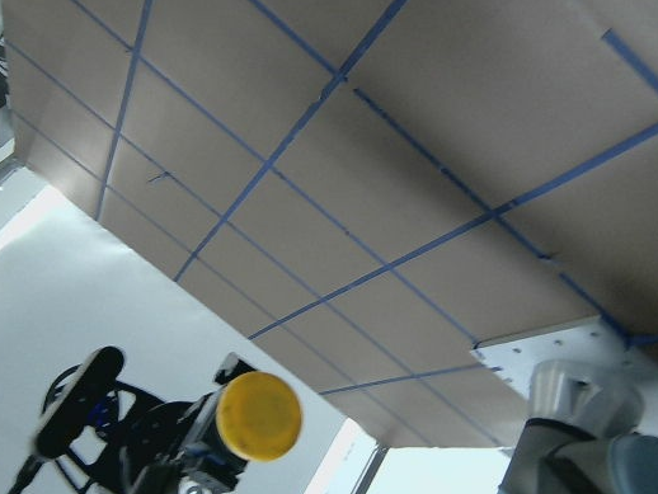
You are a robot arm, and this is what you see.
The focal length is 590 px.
(1) Checking: how far is the point at x=447, y=76 from my camera right now?
a. 7.8 in b. 23.4 in c. 16.2 in d. 11.3 in
Solution: b
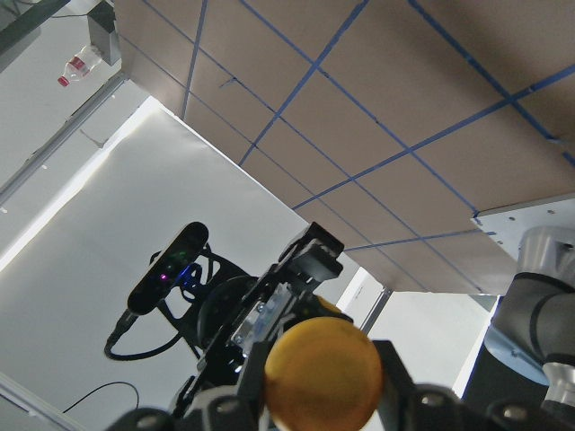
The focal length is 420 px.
(2) Checking: how far is the point at x=264, y=17 from my camera right now?
a. 15.9 in b. 29.0 in
Solution: b
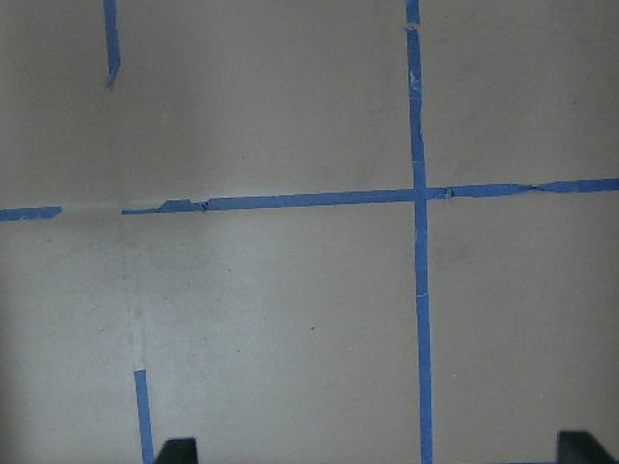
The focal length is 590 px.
(3) Checking: how far is the point at x=308, y=379 from my camera right now?
a. 32.4 in b. 20.1 in
Solution: b
